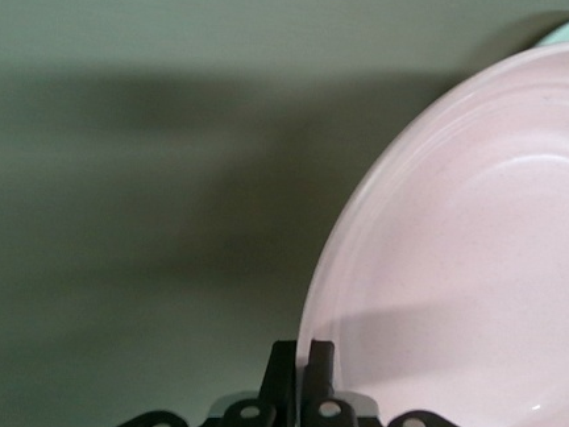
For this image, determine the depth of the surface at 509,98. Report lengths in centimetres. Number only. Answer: 14.0
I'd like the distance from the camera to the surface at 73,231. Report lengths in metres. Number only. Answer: 0.271
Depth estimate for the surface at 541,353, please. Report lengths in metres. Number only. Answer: 0.181
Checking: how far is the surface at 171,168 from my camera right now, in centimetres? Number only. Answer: 27.0
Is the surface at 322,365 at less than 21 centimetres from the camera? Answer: yes
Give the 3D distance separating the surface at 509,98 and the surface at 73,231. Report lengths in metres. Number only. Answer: 0.219
